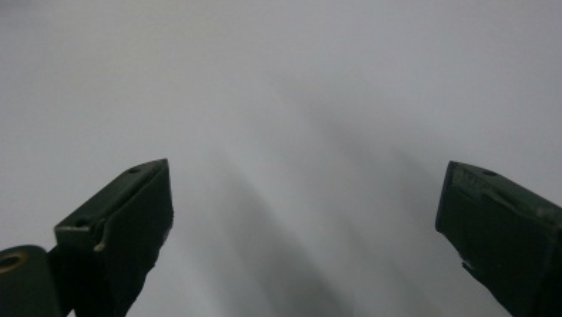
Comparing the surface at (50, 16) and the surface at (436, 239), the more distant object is the surface at (50, 16).
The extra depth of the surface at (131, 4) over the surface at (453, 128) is 78 millimeters.
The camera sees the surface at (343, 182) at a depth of 149 millimeters.
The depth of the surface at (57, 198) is 165 millimeters.
